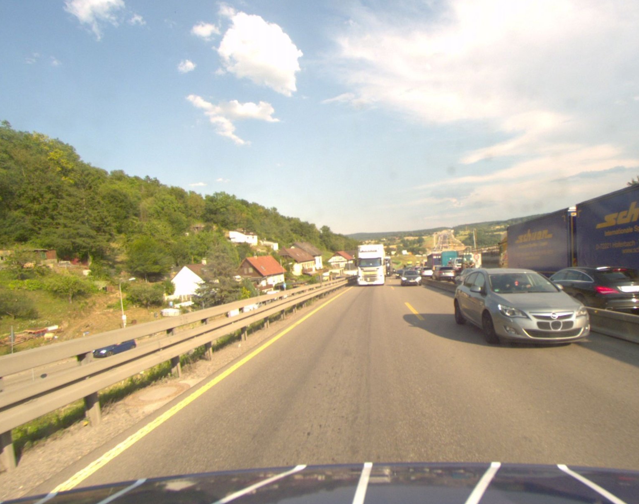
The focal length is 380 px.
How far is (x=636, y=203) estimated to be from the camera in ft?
36.2

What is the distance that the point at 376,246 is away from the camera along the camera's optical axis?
128 ft

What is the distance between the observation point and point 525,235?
20.0 meters

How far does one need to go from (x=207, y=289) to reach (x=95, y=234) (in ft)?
73.6

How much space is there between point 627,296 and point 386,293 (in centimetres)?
1657

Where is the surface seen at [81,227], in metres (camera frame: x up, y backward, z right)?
(3.68, -67.78, -37.90)

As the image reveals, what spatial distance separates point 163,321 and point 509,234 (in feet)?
143

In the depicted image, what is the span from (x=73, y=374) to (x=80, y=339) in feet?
140

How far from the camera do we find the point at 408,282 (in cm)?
3253

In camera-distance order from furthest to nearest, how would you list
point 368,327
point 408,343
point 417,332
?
point 368,327 → point 417,332 → point 408,343

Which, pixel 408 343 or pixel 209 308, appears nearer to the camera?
pixel 408 343

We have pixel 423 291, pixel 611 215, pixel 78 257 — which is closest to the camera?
pixel 611 215

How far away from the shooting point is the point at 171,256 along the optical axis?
79.2 meters

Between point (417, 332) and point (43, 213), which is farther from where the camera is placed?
point (43, 213)

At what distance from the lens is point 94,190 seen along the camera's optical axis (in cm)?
7056

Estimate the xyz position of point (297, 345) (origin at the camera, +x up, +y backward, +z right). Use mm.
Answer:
(-2140, -8595, -432)

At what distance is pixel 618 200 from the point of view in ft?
39.0

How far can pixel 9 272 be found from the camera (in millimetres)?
59334

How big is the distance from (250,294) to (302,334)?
195 feet

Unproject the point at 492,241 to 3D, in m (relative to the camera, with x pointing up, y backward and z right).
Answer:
(1.28, -46.46, 22.66)

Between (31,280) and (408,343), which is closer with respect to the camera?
(408,343)

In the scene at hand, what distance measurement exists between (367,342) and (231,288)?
55.1 meters

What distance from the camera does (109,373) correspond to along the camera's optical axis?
4369 millimetres
